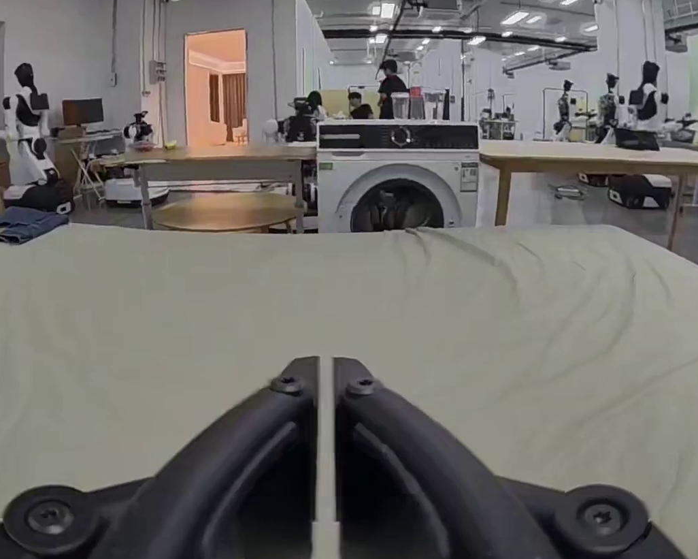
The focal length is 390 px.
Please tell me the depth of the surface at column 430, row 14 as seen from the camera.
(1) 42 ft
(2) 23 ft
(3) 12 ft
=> 2
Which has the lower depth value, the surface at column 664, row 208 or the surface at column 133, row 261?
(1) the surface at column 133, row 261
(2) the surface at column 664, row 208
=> 1
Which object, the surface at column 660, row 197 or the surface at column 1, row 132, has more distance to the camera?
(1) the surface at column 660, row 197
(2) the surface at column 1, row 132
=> 1
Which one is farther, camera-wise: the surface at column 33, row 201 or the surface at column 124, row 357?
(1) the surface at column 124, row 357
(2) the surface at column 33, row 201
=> 2
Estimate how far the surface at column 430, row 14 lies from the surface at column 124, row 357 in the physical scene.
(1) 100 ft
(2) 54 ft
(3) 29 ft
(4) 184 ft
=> 3
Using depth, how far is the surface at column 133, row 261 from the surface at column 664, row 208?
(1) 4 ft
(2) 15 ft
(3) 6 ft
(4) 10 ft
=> 2
